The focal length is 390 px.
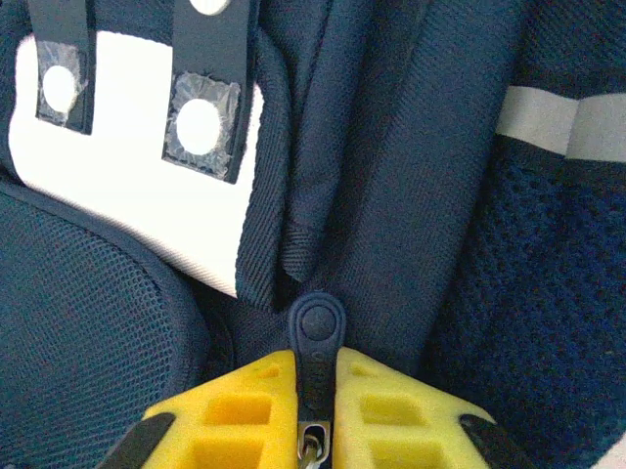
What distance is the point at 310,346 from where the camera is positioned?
0.276 feet

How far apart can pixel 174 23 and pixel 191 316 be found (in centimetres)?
7.8

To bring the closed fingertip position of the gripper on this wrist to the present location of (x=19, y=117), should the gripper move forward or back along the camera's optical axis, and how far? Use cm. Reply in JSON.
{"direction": "forward", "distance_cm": 3.7}

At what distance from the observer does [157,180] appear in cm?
11.0

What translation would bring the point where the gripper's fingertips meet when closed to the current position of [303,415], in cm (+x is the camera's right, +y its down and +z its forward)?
(-0.3, 0.6, -1.0)

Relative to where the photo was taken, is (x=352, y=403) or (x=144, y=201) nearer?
(x=352, y=403)

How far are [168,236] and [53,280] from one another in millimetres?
43

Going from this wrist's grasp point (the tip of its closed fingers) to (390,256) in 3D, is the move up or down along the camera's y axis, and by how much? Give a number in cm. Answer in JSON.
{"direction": "up", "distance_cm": 2.9}

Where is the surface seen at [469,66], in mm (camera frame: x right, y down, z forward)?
(32, -34, 78)

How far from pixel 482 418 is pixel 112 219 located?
11.2cm

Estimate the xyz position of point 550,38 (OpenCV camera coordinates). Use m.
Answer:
(0.052, -0.043, 0.083)

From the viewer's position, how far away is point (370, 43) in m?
0.090

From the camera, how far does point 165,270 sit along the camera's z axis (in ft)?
0.361

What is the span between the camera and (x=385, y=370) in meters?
0.079

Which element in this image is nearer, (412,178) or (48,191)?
(412,178)

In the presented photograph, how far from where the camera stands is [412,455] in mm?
59

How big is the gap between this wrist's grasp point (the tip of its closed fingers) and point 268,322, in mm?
22

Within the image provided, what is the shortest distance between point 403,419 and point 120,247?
0.292ft

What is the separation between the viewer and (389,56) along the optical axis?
8.9cm

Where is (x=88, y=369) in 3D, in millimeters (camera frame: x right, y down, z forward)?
(-66, 40, 114)

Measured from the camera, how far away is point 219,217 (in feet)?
0.336

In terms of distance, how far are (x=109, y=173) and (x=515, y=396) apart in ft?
0.409

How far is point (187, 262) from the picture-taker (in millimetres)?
110

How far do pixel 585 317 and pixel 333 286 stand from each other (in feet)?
0.169
